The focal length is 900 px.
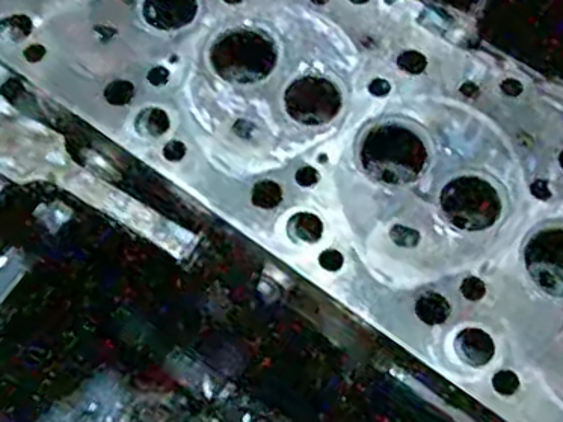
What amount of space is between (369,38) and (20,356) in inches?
20.43

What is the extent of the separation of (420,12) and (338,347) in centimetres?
44.9

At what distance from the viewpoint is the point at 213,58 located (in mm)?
505

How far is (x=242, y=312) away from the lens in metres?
0.902

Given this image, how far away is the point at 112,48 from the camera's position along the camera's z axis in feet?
1.656

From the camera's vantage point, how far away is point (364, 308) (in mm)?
450

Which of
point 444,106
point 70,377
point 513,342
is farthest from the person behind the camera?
point 70,377

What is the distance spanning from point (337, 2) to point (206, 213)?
0.485 feet

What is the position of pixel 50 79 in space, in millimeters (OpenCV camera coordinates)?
(-129, -74, 500)

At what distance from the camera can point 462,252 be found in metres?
0.457

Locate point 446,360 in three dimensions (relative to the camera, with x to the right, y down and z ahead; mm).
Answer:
(79, 72, 436)

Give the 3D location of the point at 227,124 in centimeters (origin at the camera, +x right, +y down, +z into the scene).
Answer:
(-3.0, -4.7, 49.0)

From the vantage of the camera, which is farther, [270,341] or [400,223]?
[270,341]

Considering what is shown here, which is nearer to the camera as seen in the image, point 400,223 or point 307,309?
point 400,223

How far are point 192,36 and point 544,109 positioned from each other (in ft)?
0.657

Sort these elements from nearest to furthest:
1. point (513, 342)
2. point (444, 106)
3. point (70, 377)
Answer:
point (513, 342) < point (444, 106) < point (70, 377)

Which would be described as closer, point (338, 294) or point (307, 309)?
point (338, 294)

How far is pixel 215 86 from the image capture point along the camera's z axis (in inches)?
19.60

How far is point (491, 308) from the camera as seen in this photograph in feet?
1.467

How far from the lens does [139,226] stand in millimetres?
491

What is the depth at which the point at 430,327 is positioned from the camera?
1.461 feet

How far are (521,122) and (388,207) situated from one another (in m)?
0.090

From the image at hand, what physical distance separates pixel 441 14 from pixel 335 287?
178 mm
